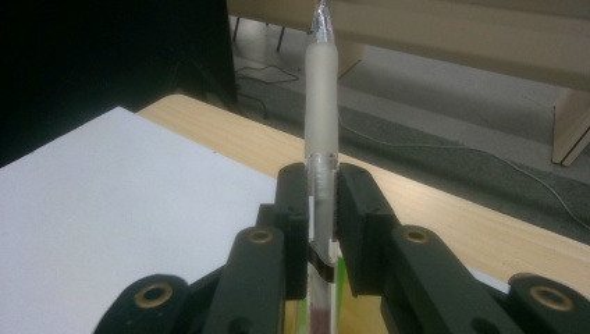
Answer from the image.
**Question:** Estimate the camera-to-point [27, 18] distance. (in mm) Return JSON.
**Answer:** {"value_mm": 747}

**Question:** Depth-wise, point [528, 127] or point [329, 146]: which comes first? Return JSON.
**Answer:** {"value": "point [329, 146]"}

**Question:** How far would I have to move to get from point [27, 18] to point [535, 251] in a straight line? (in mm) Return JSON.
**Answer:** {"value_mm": 1101}

